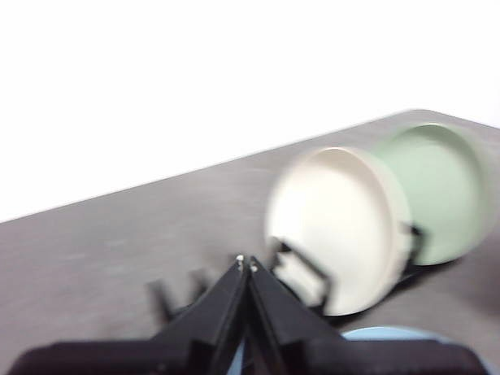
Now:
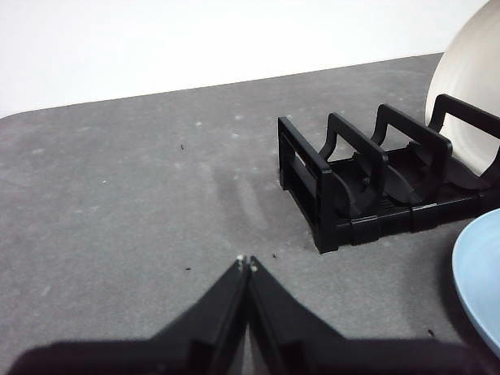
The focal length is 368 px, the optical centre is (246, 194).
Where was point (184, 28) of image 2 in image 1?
[49, 149]
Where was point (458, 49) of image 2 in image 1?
[286, 194]
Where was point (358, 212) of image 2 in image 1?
hidden
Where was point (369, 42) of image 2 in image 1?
[229, 142]
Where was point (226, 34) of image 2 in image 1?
[94, 150]
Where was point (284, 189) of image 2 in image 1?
hidden
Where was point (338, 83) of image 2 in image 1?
[206, 187]
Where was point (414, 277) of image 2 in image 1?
out of view
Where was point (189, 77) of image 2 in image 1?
[59, 192]
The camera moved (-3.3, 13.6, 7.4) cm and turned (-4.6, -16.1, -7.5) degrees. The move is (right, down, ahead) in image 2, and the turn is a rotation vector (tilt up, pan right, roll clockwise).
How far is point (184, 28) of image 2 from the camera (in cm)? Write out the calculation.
Same point in image 1: (49, 149)
Lens distortion: small
Corrected for the turn = (49, 149) rotated by (4.6, 16.1, 7.5) degrees = (174, 108)
Disparity in y = 108 − 28 = 80 px
Pixels from centre = 108 − 194 = -86 px
Depth = (focal length × move down − pixels from centre × move ahead) / disparity = (368 × 13.6 − (-86) × 7.4) / 80 = (5004.8 − (-636.4)) / 80 = 5641.2 / 80 = 70.5 cm
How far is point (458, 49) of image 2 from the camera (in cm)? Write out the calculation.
Same point in image 1: (286, 194)
Lens distortion: small
Corrected for the turn = (286, 194) rotated by (4.6, 16.1, 7.5) degrees = (399, 176)
Disparity in y = 176 − 49 = 127 px
Pixels from centre = 176 − 194 = -18 px
Depth = (focal length × move down − pixels from centre × move ahead) / disparity = (368 × 13.6 − (-18) × 7.4) / 127 = (5004.8 − (-133.2)) / 127 = 5138 / 127 = 40.5 cm
